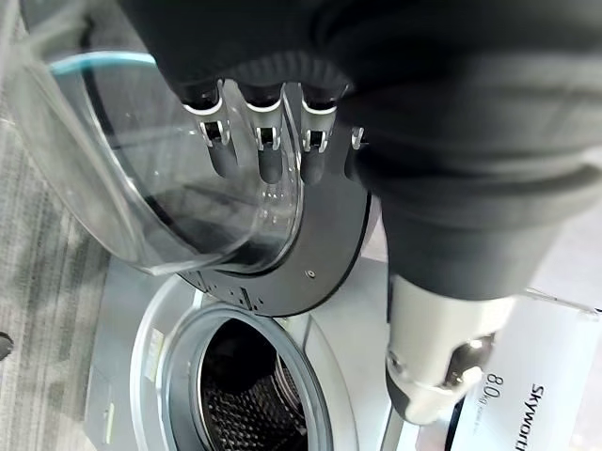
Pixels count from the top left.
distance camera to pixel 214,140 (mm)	151
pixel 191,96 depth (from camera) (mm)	110
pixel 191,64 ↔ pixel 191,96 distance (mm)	36
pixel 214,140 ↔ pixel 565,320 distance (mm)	321
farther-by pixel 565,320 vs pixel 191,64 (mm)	183
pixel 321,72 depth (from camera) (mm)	71
